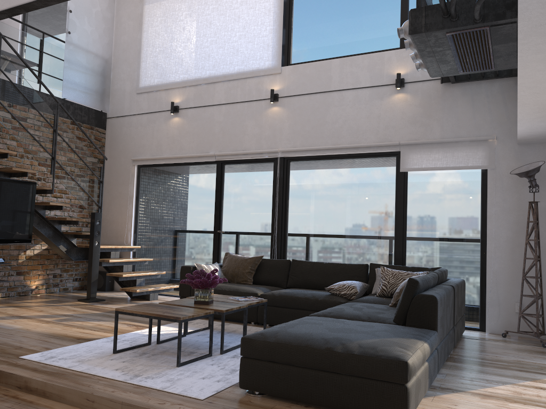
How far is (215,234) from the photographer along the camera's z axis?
688cm

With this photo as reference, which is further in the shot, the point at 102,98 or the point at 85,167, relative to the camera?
the point at 102,98

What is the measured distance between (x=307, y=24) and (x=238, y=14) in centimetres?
112

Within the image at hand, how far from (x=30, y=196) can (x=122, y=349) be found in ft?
9.62

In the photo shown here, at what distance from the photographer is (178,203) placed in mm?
7248

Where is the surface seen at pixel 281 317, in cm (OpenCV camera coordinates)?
(9, 109, 490)

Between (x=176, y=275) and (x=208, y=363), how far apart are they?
3.84m

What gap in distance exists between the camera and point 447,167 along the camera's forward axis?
17.8 ft

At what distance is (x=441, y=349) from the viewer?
3.44m

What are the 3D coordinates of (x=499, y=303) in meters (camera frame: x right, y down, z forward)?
(2.43, 0.99, 5.08)

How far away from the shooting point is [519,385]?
10.6 feet

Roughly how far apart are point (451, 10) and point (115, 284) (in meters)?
6.34

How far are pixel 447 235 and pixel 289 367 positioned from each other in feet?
11.2

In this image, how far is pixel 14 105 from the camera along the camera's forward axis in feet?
18.0

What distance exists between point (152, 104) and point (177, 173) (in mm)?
1246

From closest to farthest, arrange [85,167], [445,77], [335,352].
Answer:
[335,352] → [445,77] → [85,167]

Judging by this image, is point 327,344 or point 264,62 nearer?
point 327,344

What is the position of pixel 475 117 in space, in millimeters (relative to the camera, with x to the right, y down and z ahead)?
(2283, -1063, 5321)

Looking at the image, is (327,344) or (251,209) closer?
(327,344)

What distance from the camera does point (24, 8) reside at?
3.69 meters

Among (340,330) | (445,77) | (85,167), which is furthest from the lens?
(85,167)

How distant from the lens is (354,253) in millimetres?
5943

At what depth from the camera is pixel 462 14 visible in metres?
3.31
